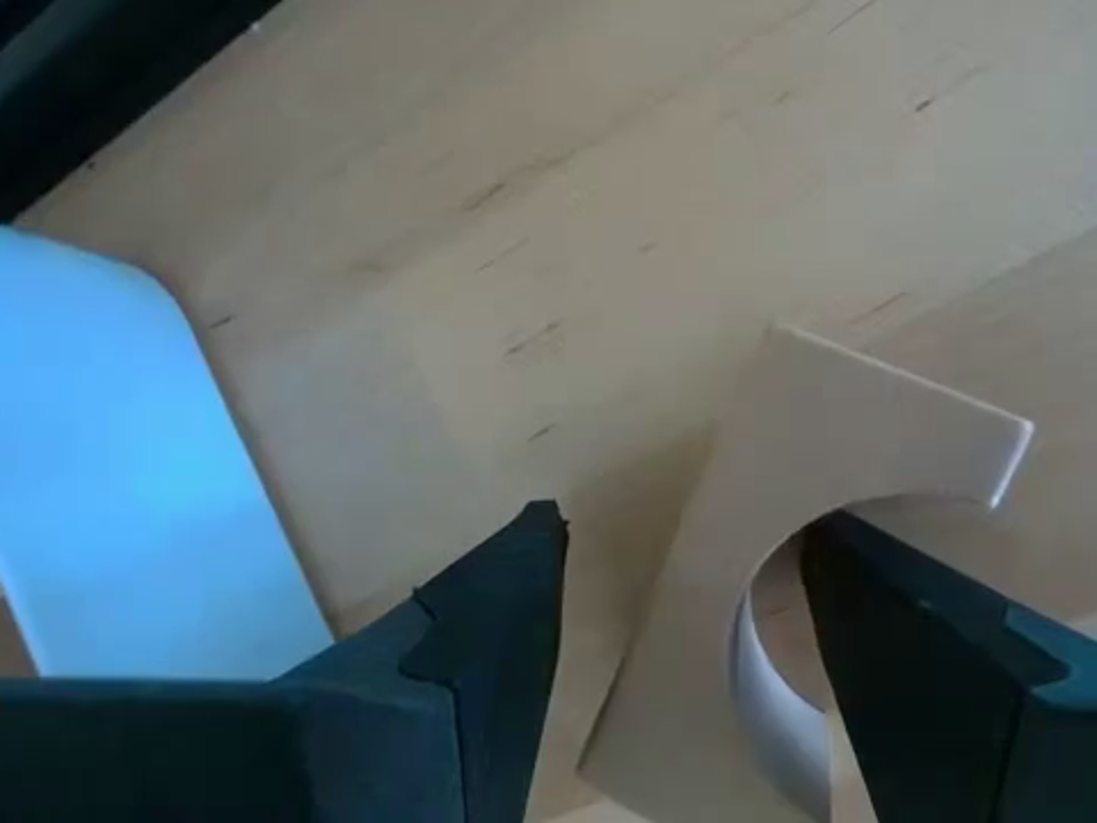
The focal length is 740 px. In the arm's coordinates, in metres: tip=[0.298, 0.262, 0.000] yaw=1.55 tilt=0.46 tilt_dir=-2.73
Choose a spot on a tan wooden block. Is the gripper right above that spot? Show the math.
Tan wooden block: pixel (741, 508)
Going straight down, the gripper lands at: (683, 549)
Error right in the picture ≈ 0.010 m
Error up in the picture ≈ 0.006 m
Picture right, in the arm's axes = (cos(yaw), sin(yaw)) = (cos(1.55), sin(1.55)) = (0.021, 1.000)
Picture up, in the arm's axes = (-sin(yaw), cos(yaw)) = (-1.000, 0.021)
Move = error right × picture right + error up × picture up = 0.010 × (0.021, 1.000) + 0.006 × (-1.000, 0.021) = (-0.006, 0.010) m
Target = tip + move = (0.298, 0.262) + (-0.006, 0.010) = (0.292, 0.272) m
Length of the move = √((-0.006)² + 0.010²) = 0.012 m
Lined up (within 0.02 m)? 0.012 < 0.02, so yes
